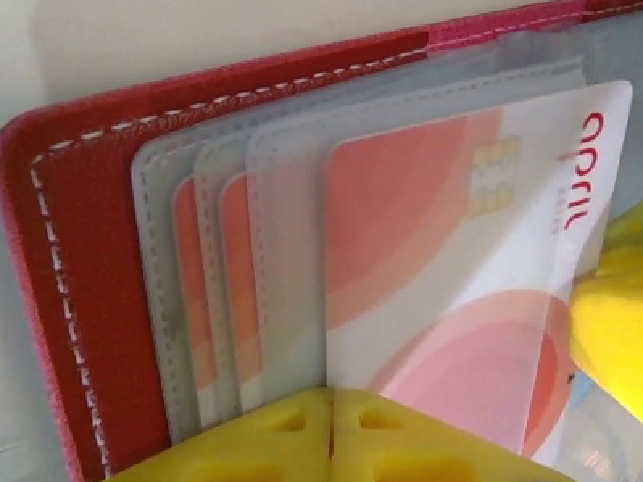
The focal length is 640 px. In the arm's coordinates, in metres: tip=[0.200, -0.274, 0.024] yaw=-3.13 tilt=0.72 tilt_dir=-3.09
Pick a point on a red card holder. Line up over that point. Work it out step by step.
Red card holder: pixel (79, 220)
Spot straight below the gripper: (294, 390)
Error right in the image ≈ -0.029 m
Error up in the image ≈ 0.041 m
Image right, in the arm's axes = (cos(yaw), sin(yaw)) = (cos(-3.13), sin(-3.13)) = (-1.000, -0.012)
Image up, in the arm's axes = (-sin(yaw), cos(yaw)) = (0.012, -1.000)
Move = error right × image right + error up × image up = -0.029 × (-1.000, -0.012) + 0.041 × (0.012, -1.000) = (0.029, -0.041) m
New position = tip + move = (0.200, -0.274) + (0.029, -0.041) = (0.229, -0.315) m
Distance to move = √(0.029² + (-0.041)²) = 0.050 m
Already lined up (within 0.02 m)? 0.050 ≥ 0.02, so no
